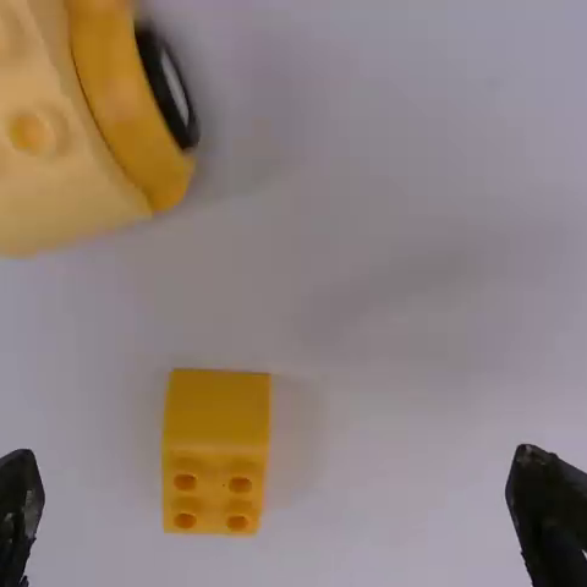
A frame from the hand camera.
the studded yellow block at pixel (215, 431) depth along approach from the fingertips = 4.1 cm
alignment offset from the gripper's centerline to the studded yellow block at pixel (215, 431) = Left: 1.8 cm / down: 2.5 cm
